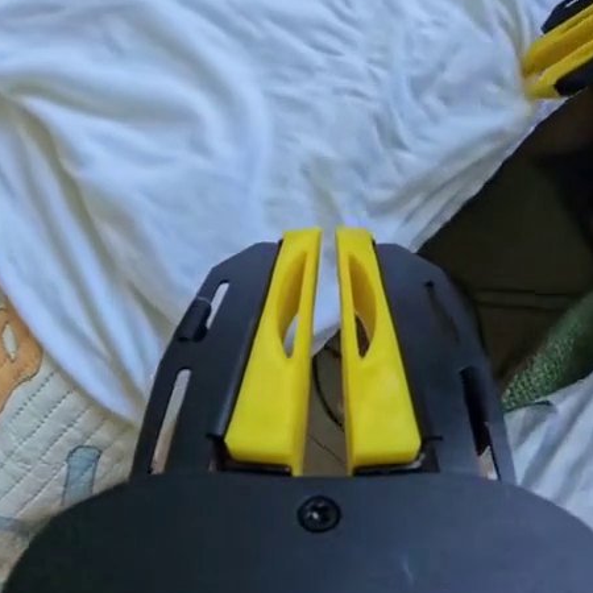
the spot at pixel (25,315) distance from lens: 16.5 cm
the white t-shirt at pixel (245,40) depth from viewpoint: 17.5 cm
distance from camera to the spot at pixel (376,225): 20.2 cm
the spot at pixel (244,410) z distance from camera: 7.4 cm
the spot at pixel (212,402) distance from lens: 7.4 cm
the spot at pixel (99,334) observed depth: 17.3 cm
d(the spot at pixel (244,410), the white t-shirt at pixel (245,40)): 19.5 cm
